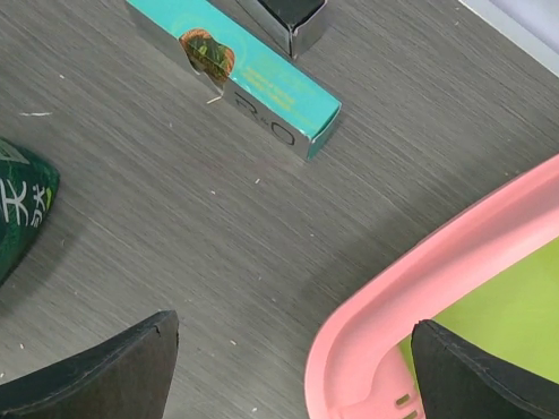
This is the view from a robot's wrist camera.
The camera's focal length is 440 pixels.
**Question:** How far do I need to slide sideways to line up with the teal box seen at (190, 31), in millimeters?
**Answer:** 85 to the left

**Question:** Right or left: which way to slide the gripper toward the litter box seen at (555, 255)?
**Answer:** right

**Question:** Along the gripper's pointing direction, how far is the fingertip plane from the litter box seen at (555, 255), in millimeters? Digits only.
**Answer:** 184

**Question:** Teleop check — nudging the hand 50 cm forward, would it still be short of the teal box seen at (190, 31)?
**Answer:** no

